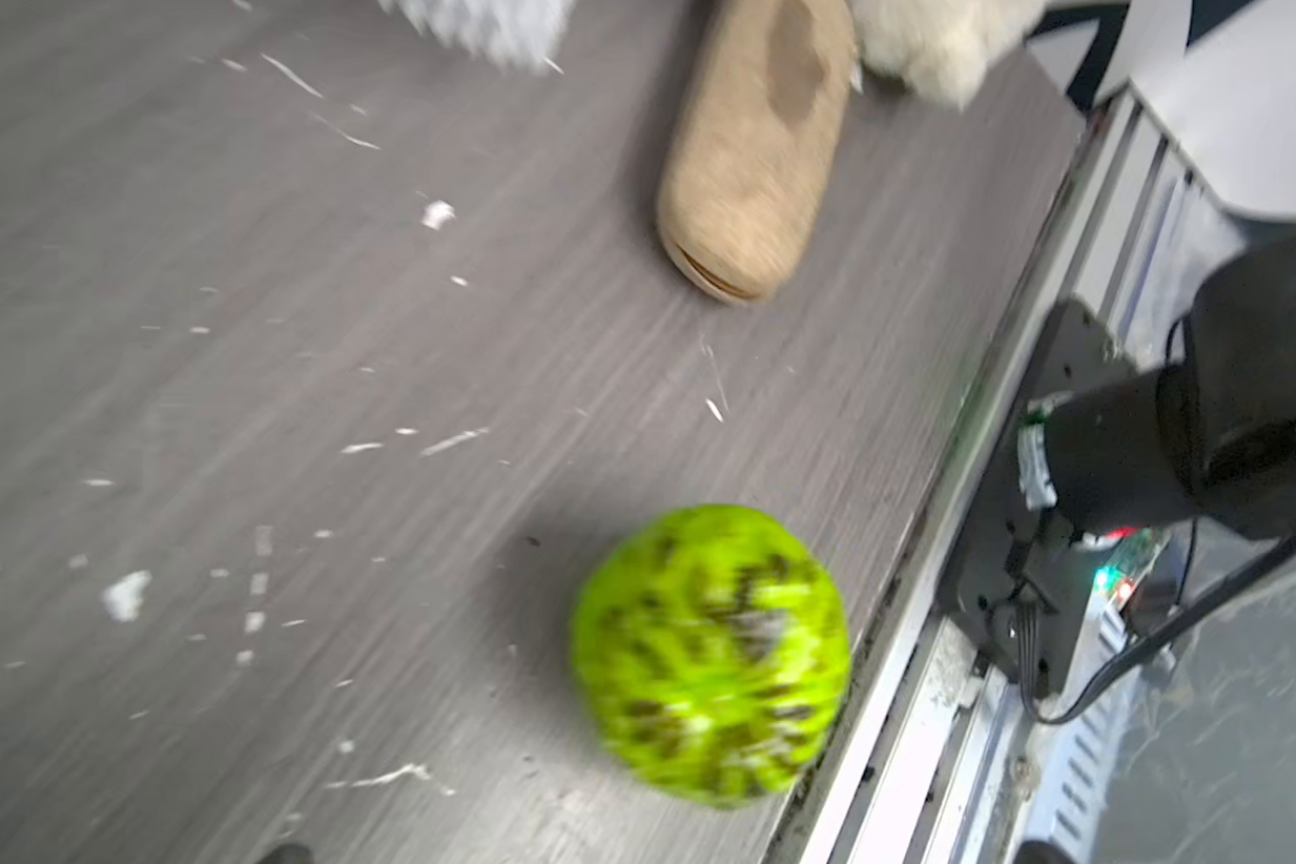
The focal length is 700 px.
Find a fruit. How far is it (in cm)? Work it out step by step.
Location: (711, 626)
Endpoints: (610, 558), (819, 751)
Size in the image = √((819 - 610)² + (751 - 558)²) = 284 px
Actual size ≈ 6.7 cm
Distance = focal length · actual size / size in the image = 700 · 6.7 / 284 = 16.5 cm
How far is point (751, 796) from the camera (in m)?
0.171
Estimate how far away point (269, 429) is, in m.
0.195
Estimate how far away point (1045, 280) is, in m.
0.384
